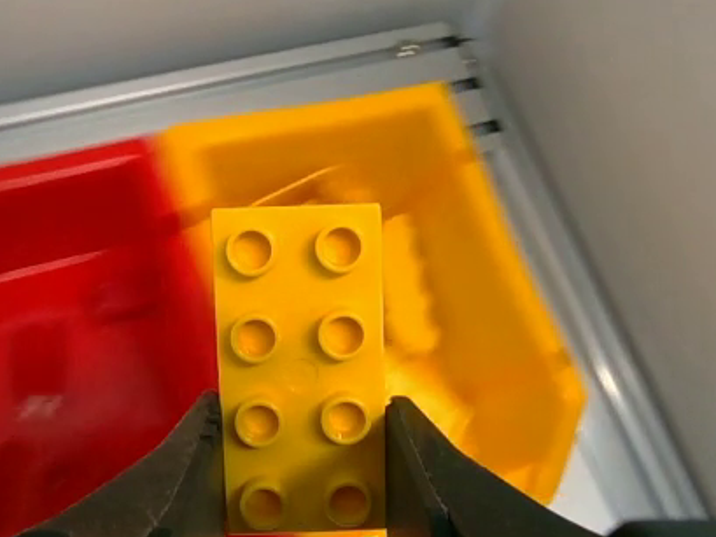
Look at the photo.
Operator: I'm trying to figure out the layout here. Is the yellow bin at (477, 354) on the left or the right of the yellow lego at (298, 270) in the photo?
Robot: Right
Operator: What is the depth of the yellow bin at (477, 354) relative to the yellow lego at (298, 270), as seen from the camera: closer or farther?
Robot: Farther
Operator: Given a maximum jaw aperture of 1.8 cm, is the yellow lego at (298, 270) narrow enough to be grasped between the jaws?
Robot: No
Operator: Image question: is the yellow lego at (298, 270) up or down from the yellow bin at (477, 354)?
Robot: Up
